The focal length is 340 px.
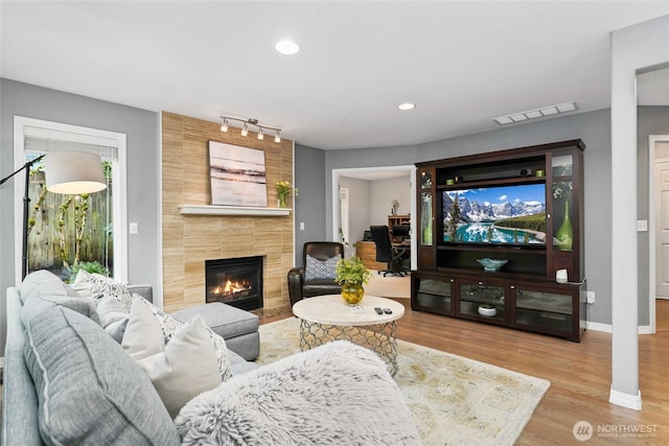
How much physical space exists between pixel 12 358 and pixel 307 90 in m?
2.81

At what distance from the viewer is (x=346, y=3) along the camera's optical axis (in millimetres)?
1936

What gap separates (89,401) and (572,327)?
13.6ft

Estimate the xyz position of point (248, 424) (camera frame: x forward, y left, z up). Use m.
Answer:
(0.77, 0.19, -0.45)

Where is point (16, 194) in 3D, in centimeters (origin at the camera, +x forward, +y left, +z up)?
(293, 270, 24)

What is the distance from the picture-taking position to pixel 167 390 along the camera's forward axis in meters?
1.00

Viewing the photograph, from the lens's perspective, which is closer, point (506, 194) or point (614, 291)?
point (614, 291)

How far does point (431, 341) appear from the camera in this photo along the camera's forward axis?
356cm

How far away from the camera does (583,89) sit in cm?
319

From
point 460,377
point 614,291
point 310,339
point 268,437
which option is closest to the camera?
point 268,437

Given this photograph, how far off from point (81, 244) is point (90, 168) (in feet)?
4.58

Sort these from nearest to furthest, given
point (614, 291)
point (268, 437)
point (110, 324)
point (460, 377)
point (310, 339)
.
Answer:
point (268, 437) → point (110, 324) → point (614, 291) → point (460, 377) → point (310, 339)

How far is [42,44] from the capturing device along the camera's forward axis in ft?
7.73

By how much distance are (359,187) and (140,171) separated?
6428 millimetres

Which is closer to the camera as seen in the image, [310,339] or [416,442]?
[416,442]

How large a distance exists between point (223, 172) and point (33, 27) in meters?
2.26

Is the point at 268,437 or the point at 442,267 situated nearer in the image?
the point at 268,437

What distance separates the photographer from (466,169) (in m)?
4.70

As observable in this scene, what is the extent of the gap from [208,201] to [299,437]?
3.77 meters

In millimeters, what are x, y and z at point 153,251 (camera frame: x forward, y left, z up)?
(3768, 1981, -308)

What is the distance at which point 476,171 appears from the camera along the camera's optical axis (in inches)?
182

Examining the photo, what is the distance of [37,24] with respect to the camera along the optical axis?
2133 mm

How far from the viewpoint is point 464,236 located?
4625 mm
